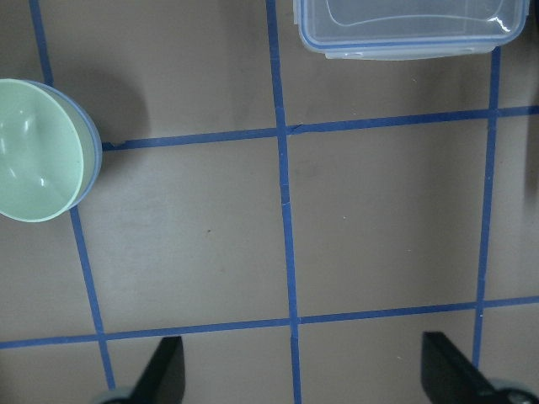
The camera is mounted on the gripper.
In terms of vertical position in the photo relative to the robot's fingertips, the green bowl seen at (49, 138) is further up.
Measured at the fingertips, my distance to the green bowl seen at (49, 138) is 38.4cm.
